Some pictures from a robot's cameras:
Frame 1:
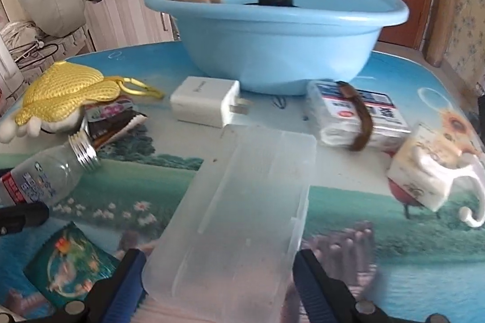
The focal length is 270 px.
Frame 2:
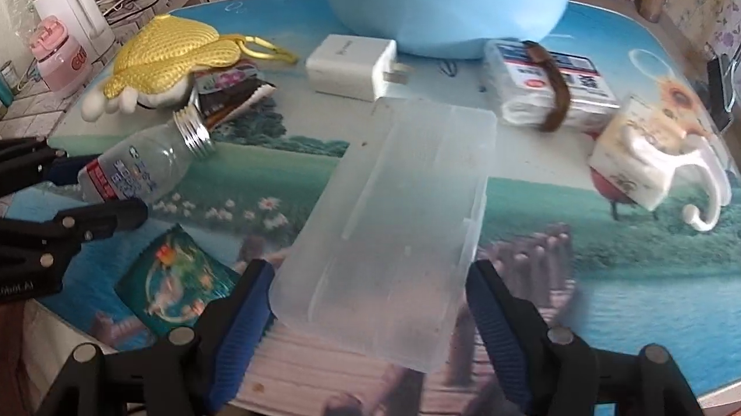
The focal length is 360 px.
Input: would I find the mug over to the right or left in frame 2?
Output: right
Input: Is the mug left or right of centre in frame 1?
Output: right
